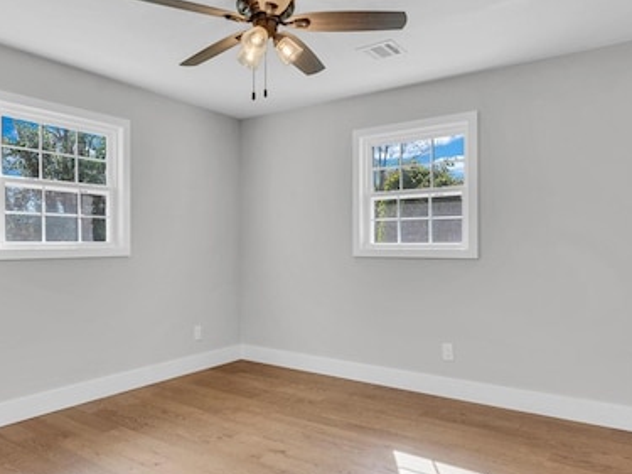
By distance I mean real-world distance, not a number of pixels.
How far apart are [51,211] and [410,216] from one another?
2868 millimetres

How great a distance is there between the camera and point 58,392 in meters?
3.50

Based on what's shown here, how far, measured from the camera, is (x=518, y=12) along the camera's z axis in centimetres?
287

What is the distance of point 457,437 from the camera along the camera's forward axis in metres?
3.14

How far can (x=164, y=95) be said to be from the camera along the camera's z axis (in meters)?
4.32

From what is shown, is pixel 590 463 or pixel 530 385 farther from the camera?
pixel 530 385

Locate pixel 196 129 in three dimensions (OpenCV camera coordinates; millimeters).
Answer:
(-1163, -1040, 4691)

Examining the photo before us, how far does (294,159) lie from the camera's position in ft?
15.9

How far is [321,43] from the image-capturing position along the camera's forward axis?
3.25 m

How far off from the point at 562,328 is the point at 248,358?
9.71 ft

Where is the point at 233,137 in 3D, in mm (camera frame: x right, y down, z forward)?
(-877, -1044, 5129)

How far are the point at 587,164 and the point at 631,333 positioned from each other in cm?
114

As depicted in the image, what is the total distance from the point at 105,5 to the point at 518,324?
342cm

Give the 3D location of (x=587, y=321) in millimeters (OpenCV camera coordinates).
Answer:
(1830, 572, 3445)

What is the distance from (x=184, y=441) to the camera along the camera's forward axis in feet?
9.87

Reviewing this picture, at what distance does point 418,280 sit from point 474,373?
0.82m

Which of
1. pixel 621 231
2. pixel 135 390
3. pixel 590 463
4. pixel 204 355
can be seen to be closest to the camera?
pixel 590 463

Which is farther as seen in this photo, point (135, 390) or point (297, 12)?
point (135, 390)

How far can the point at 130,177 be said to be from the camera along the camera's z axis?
404cm

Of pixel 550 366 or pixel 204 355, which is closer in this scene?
pixel 550 366

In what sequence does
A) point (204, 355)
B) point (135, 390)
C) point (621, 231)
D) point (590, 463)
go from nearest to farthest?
point (590, 463) → point (621, 231) → point (135, 390) → point (204, 355)

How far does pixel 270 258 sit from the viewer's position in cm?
498

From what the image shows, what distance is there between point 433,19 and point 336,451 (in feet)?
8.54
